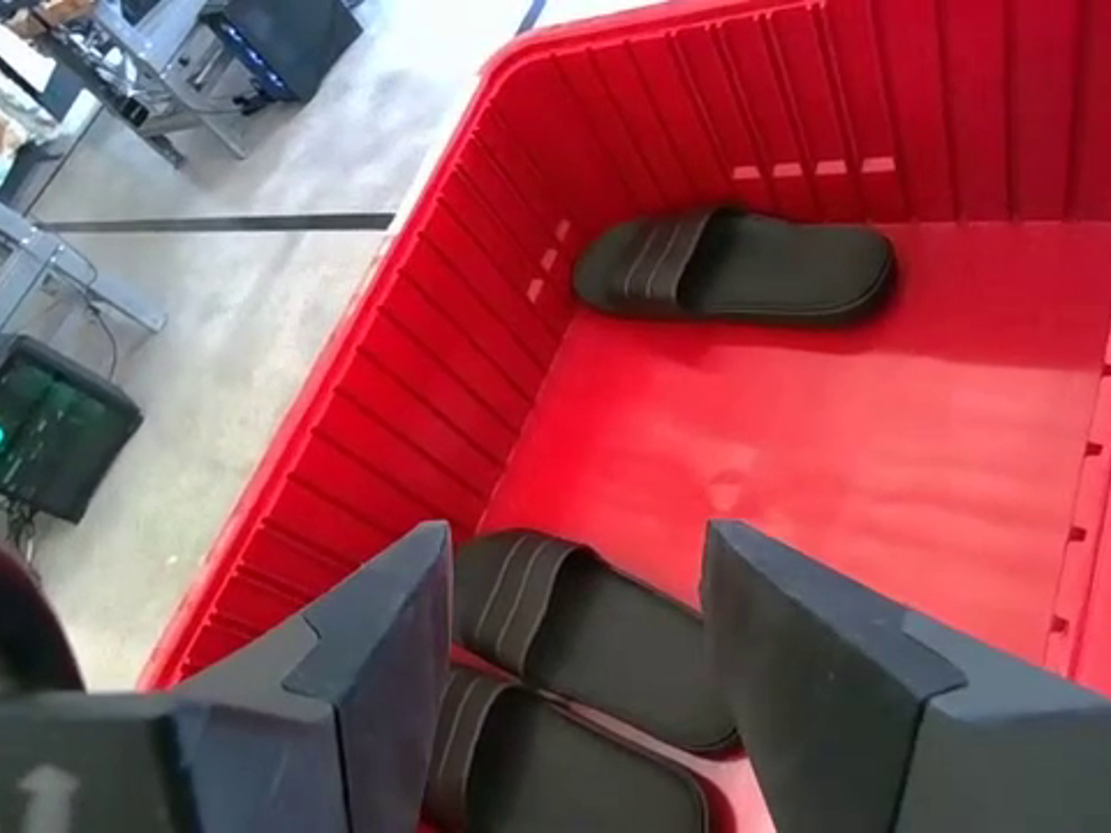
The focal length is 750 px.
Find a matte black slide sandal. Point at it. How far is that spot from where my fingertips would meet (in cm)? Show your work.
Where the fingertips would meet: pixel (581, 555), depth ≈ 11.0 cm
Matte black slide sandal: pixel (565, 623), depth ≈ 51.2 cm
Forward = object depth − fingertip depth = 51.2 − 11.0 = 40.2 cm
Right of the fingertips ≈ 2.7 cm
Down from the fingertips ≈ 11.7 cm
Straight-line distance = √(forward² + right² + down²) = √(40.2² + 2.7² + 11.7²) = 42.0 cm
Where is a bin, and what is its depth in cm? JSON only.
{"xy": [947, 440], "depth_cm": 46.7}
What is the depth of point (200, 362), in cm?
269.4
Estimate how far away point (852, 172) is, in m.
0.531
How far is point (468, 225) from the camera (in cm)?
56.2
